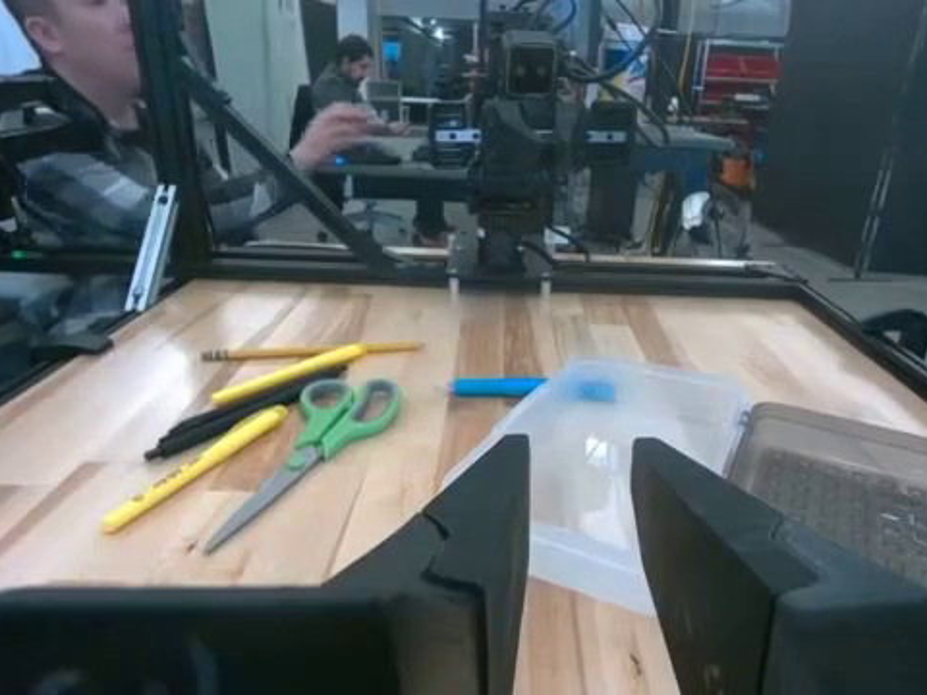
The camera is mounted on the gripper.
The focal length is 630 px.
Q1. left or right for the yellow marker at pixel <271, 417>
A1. Left.

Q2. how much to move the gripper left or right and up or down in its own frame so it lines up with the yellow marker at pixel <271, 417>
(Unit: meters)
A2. The in-plane displacement from the gripper axis to the yellow marker at pixel <271, 417> amounts to 0.183 meters to the left and 0.136 meters down.

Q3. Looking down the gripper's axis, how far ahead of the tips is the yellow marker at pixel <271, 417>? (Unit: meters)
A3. It's 0.286 meters.

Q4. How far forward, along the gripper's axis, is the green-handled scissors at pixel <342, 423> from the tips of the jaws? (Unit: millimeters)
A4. The green-handled scissors at pixel <342, 423>: 290 millimeters.

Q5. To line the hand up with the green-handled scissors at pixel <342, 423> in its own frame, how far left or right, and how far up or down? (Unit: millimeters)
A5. It's 136 millimeters to the left and 142 millimeters down.

